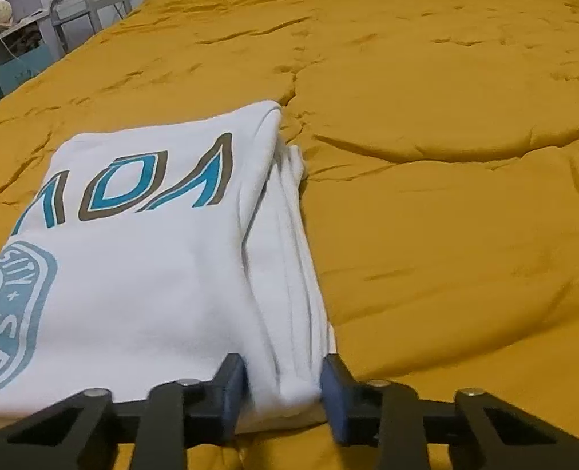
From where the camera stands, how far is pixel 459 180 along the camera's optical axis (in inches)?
11.19

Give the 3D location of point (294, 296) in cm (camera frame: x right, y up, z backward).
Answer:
(0.3, -2.9, -20.0)

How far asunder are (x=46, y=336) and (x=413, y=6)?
38.40 inches

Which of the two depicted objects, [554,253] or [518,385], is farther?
[554,253]

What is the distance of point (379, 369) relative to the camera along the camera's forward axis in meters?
0.170

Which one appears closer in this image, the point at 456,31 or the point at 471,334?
the point at 471,334

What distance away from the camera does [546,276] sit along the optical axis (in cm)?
18.9

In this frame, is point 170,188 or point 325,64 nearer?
point 170,188

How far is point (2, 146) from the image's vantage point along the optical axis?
55.2 centimetres

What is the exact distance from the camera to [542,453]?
5.9 centimetres

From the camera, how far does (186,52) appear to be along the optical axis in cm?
80.2

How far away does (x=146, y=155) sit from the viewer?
0.342 metres

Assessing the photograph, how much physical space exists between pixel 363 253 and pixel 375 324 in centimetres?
5.8

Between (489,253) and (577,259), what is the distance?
53mm

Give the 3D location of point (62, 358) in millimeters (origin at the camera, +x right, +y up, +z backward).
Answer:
(-109, -57, -178)

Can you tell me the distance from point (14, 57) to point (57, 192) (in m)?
1.711

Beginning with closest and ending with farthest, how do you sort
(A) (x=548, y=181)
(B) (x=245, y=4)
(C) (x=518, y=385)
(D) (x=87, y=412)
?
(D) (x=87, y=412), (C) (x=518, y=385), (A) (x=548, y=181), (B) (x=245, y=4)

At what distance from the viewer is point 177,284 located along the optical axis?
205 mm

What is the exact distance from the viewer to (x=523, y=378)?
0.149 m

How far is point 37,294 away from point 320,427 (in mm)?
173

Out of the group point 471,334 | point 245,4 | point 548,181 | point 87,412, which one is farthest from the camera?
point 245,4

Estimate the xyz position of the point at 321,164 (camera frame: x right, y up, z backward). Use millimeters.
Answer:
(25, 55, -333)

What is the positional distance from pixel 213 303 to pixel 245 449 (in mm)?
68
